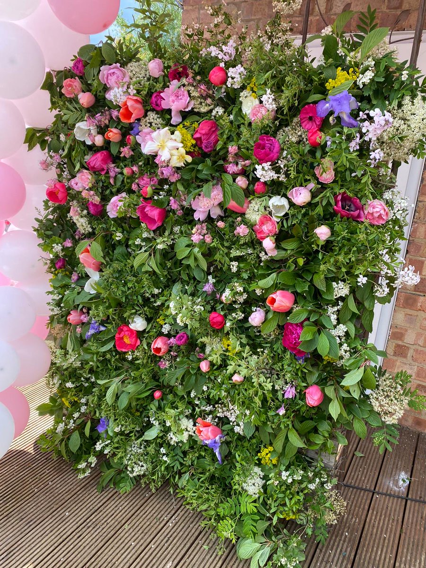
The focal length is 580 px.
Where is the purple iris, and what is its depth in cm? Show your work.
Position in the image: (339, 108)
Edges: (319, 101), (357, 121)
Size in pixels = sqrt((357 - 319)^2 + (121 - 101)^2) = 43 px
True size ≈ 11.1 cm
Depth = focal length * true size / size in pixels = 580 * 11.1 / 43 = 149.7 cm
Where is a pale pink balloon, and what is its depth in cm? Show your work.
Position in the image: (31, 359)
Edges: (30, 384), (32, 334)
Size in pixels = sqrt((32 - 30)^2 + (384 - 334)^2) = 50 px
True size ≈ 17.7 cm
Depth = focal length * true size / size in pixels = 580 * 17.7 / 50 = 205.3 cm
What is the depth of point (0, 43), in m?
1.72
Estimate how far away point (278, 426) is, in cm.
177.3
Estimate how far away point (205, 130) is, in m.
1.65
